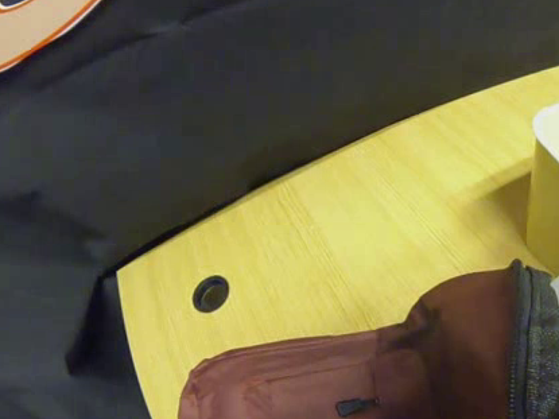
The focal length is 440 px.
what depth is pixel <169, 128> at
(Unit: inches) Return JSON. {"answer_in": 19.9}
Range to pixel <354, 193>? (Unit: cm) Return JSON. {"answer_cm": 59.7}
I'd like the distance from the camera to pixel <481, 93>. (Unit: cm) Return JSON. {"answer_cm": 66.2}
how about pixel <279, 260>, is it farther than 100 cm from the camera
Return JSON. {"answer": false}
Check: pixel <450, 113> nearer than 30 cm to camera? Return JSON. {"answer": false}
